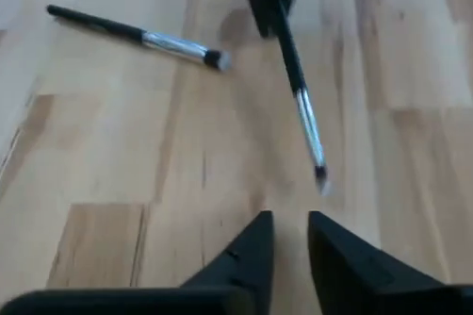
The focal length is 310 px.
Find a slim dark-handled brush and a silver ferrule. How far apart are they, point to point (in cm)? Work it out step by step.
Slim dark-handled brush: pixel (160, 41), depth ≈ 16.4 cm
Silver ferrule: pixel (309, 130), depth ≈ 12.4 cm
Gap in the image plane ≈ 9.2 cm
Depth gap = 16.4 - 12.4 = 4.0 cm
Distance = √(gap in the image plane² + depth gap²) = √(9.2² + 4.0²) = 10.0 cm
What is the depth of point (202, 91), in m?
0.152
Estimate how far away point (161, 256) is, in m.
0.119
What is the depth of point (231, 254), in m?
0.071
